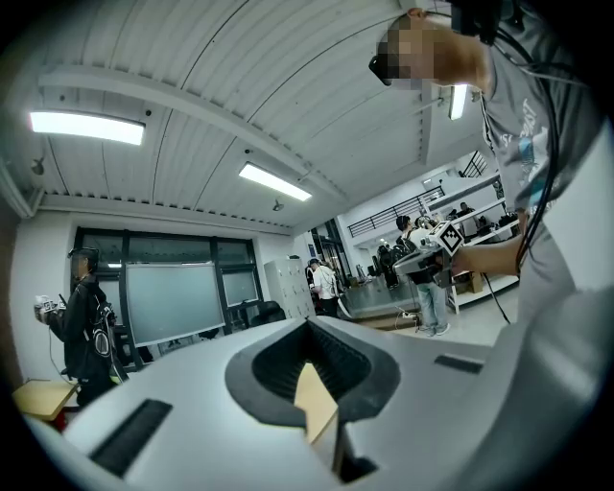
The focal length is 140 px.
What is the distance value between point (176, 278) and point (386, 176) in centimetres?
476.1

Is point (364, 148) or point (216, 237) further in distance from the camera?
point (216, 237)

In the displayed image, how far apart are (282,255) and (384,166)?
326.5cm

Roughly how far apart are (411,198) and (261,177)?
741.7 centimetres

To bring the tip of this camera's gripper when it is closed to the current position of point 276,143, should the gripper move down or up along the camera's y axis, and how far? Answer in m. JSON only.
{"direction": "up", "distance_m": 1.302}

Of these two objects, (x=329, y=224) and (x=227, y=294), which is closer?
(x=227, y=294)

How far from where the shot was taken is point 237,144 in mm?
1410

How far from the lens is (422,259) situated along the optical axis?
0.299 m

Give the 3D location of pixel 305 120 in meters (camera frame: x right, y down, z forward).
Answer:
(-0.021, -1.466, 1.369)

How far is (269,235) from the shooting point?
3.764 metres

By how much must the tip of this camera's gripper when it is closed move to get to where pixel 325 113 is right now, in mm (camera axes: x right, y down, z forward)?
(207, -1601, 1218)

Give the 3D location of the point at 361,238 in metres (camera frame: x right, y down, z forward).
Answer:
(2.325, -0.301, 5.980)

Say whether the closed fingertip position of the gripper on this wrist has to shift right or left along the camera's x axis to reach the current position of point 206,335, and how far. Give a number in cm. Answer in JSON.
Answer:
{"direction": "left", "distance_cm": 187.6}

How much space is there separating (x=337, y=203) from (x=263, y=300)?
9.910 feet

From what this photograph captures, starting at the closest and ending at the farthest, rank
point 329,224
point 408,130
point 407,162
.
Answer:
1. point 408,130
2. point 407,162
3. point 329,224

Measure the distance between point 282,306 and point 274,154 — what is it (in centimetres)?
272.1

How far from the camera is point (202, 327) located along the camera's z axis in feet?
6.818

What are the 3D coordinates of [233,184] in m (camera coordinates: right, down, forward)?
(-1.169, -0.965, 2.035)

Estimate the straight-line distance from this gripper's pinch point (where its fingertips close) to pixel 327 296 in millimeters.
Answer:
3033

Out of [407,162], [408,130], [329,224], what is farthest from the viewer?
[329,224]

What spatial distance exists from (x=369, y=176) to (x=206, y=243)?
3.862m

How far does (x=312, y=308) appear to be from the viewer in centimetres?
344.5

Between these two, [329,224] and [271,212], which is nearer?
[271,212]

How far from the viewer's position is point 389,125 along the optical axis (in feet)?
5.181

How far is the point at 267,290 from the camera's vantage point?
10.416 feet

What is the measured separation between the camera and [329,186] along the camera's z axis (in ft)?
8.486

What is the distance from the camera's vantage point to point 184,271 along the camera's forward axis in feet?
7.142
